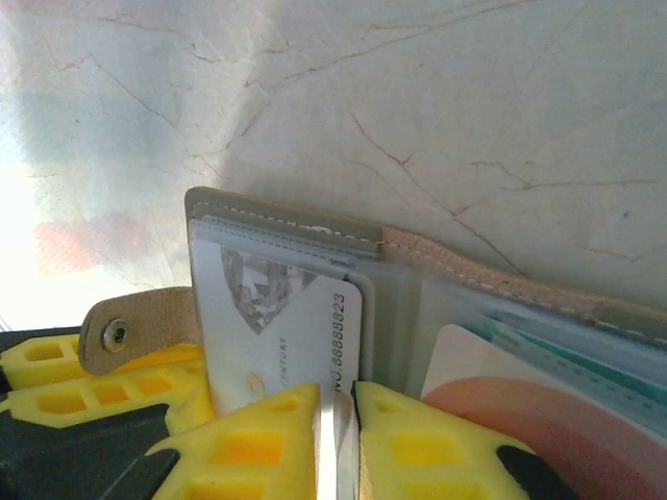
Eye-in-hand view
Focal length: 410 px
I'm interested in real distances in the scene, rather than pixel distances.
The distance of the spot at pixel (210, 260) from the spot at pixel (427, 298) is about 2.4 in.
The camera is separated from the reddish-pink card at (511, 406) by 2.8 in.
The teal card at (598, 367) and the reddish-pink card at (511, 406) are 0.6 in apart.
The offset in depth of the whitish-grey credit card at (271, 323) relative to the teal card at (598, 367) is 1.7 in.
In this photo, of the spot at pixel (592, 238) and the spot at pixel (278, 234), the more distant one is the spot at pixel (278, 234).
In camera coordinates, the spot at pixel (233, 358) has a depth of 4.6 in.
